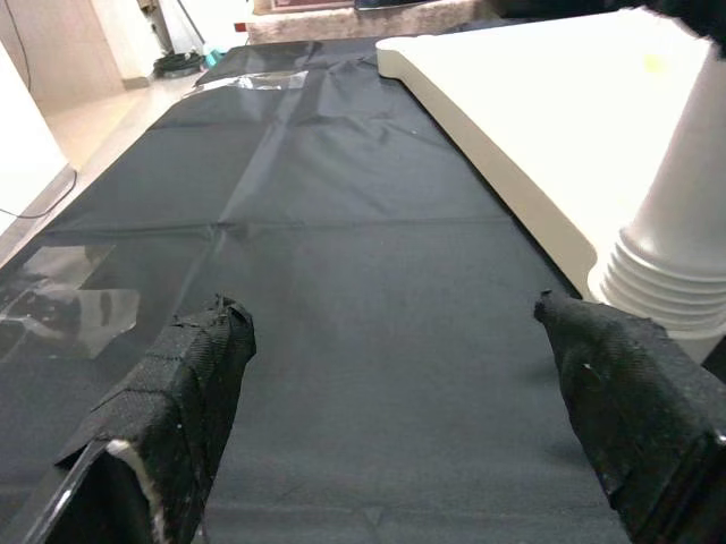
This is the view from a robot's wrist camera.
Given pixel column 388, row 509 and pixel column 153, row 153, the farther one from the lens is pixel column 153, row 153.
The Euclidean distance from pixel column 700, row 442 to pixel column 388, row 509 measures 140 mm.
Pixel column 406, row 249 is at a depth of 305 mm.
